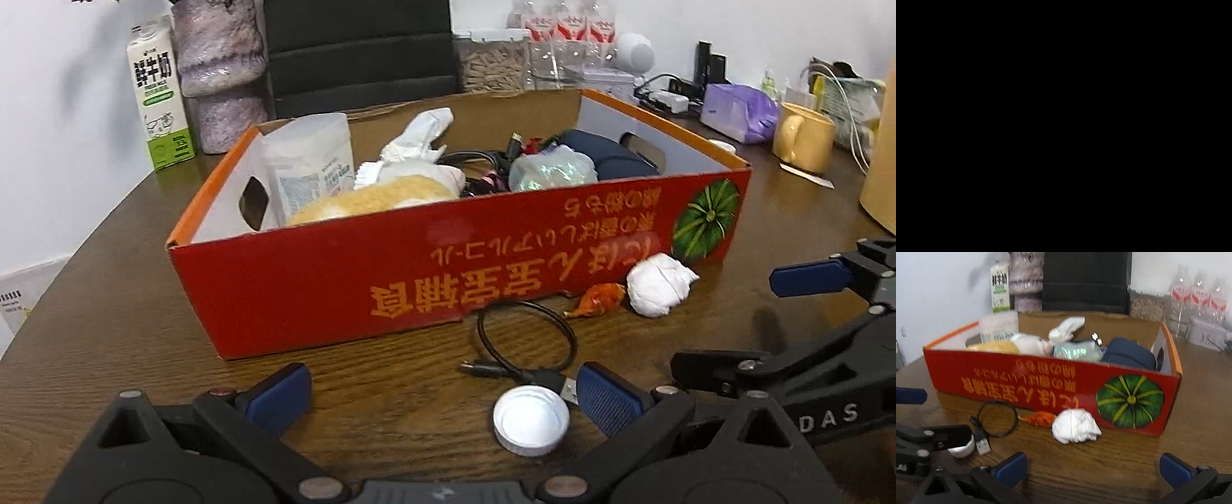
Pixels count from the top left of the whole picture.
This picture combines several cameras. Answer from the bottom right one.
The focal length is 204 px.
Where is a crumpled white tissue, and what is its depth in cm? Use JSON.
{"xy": [1076, 425], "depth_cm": 17.6}
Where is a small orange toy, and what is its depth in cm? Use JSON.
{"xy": [1039, 418], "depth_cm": 19.6}
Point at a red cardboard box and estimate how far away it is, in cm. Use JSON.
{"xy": [1039, 383], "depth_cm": 18.5}
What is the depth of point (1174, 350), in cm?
19.9
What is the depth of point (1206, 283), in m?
0.47
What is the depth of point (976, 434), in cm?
17.3
